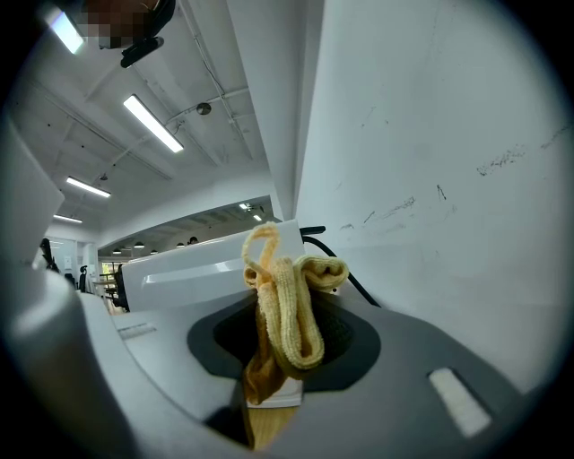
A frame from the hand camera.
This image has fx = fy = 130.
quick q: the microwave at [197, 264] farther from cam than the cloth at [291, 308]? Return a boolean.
true

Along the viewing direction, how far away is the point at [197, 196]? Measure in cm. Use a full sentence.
Looking through the camera, the point at [197, 196] is about 286.6 centimetres away.

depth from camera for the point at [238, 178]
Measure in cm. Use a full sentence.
The camera is separated from the point at [238, 178] by 289.3 centimetres.

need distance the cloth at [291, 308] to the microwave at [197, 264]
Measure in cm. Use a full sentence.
The estimated distance from the microwave at [197, 264] to the cloth at [291, 308] is 11.9 centimetres.

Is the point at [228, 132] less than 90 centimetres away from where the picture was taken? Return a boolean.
false

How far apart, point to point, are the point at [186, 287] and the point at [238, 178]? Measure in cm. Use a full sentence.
The distance separating the point at [186, 287] and the point at [238, 178] is roughly 314.6 centimetres.

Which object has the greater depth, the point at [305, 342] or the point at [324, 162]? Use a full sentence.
Between the point at [305, 342] and the point at [324, 162], the one lying at greater depth is the point at [324, 162].

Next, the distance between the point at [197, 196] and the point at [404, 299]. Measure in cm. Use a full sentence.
The direct distance between the point at [197, 196] and the point at [404, 299] works out to 364.6 centimetres.

